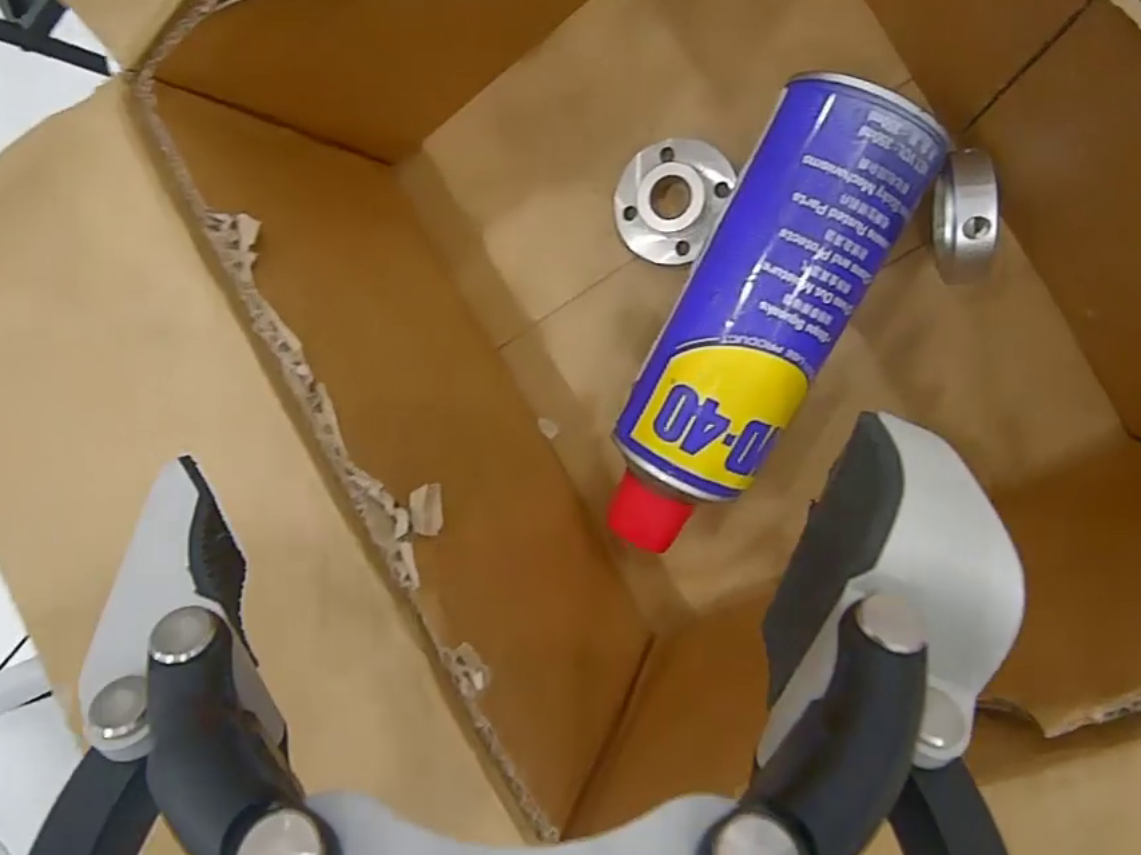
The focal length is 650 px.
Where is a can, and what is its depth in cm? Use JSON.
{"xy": [846, 159], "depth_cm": 22.2}
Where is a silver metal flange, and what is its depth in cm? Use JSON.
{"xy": [679, 185], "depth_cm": 29.9}
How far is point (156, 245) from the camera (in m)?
0.203
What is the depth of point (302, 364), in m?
0.213
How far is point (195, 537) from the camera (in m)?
0.097
